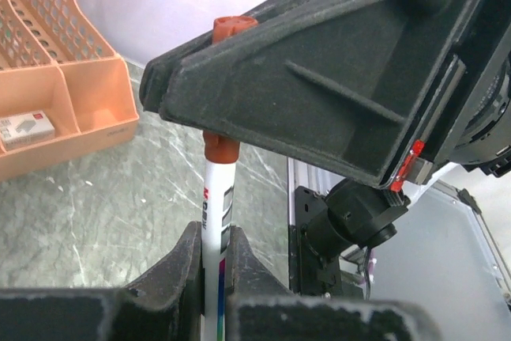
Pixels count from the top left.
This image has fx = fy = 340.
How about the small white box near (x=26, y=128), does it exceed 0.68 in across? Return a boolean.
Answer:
true
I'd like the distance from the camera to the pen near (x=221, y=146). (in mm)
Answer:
97
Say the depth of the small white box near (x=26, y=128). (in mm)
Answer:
359
